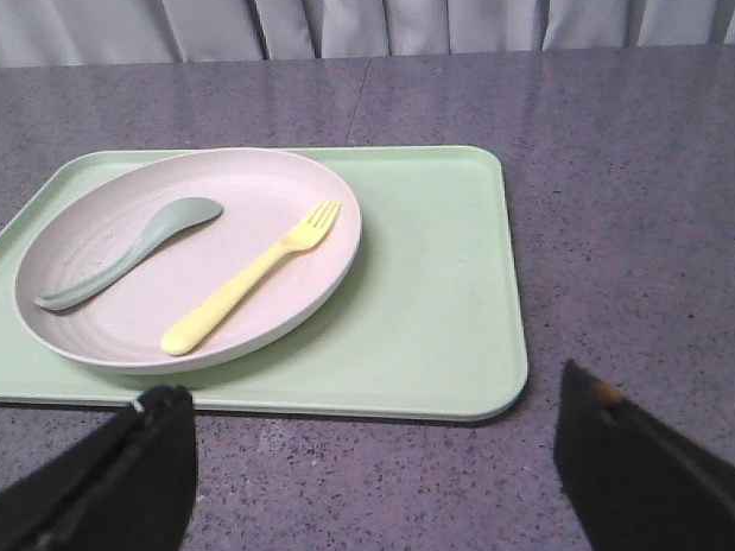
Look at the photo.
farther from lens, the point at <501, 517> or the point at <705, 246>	the point at <705, 246>
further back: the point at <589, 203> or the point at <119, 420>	the point at <589, 203>
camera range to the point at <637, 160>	473 millimetres
